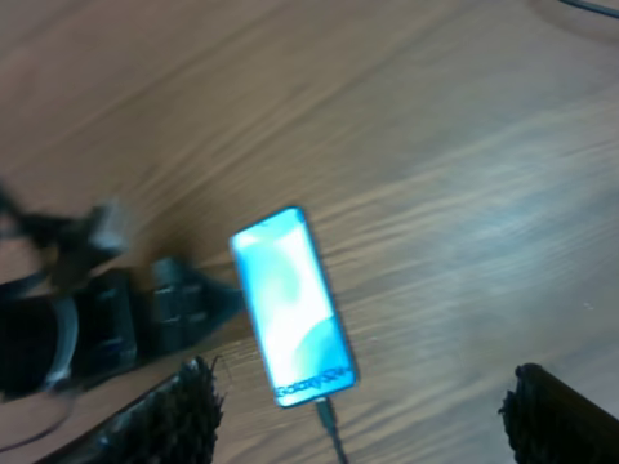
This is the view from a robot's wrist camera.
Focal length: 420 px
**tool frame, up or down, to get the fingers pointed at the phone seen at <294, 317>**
down

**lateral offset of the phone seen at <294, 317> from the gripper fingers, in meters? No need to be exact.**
left 0.07 meters

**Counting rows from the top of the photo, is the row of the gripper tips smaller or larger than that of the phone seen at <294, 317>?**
larger

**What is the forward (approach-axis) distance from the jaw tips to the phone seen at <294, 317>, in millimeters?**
219 millimeters

